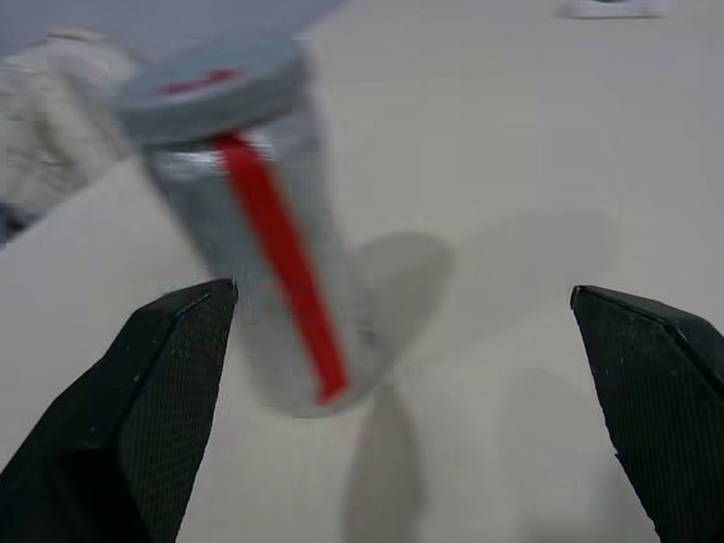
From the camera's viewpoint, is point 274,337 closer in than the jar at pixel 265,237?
No
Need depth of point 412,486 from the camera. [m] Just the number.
0.14
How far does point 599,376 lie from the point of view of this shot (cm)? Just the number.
9
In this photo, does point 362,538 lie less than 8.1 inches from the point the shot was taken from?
Yes
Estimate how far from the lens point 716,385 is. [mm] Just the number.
63
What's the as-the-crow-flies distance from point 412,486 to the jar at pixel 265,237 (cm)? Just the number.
8
